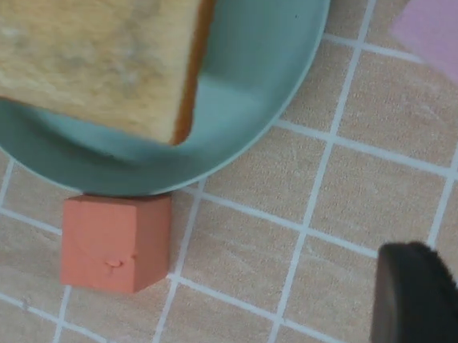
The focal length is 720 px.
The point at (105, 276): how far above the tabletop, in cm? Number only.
3.4
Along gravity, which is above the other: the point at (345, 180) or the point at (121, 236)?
point at (121, 236)
